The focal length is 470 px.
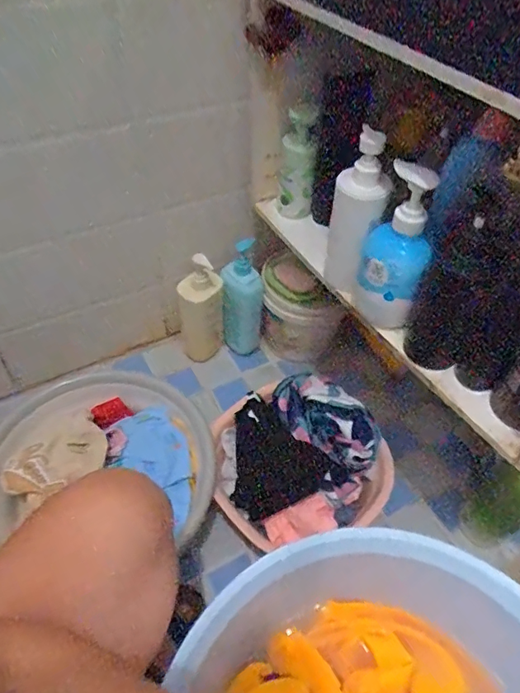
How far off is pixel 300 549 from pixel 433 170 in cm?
41.3

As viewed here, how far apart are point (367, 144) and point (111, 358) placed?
0.70 metres

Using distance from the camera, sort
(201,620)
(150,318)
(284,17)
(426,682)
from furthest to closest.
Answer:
(150,318)
(284,17)
(426,682)
(201,620)

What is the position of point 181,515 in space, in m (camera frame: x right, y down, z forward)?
(-0.125, 0.268, 0.748)

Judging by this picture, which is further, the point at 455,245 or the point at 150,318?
the point at 150,318

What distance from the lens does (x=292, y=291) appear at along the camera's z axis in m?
0.93

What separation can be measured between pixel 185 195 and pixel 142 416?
38.4cm

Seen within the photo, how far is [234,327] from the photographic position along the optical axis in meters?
1.00

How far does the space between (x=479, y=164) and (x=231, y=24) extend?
1.303 feet

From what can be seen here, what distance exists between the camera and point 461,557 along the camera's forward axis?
0.46 m

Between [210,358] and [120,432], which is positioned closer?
[120,432]

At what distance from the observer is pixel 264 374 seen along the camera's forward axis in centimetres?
103.5

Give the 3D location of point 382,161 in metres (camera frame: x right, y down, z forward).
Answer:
(0.143, -0.216, 0.550)

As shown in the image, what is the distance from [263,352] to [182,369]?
0.613 feet

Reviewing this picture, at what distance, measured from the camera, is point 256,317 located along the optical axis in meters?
0.99

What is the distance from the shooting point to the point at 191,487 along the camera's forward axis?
30.37 inches

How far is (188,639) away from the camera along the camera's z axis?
1.336 feet

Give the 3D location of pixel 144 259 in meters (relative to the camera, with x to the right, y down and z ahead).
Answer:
(-0.209, -0.158, 0.855)

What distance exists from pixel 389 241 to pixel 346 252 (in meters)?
0.10

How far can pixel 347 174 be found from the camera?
1.879 ft

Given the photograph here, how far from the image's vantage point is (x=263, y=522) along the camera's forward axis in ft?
2.35

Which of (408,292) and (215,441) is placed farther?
(215,441)

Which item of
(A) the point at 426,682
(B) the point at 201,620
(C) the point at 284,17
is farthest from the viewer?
(C) the point at 284,17
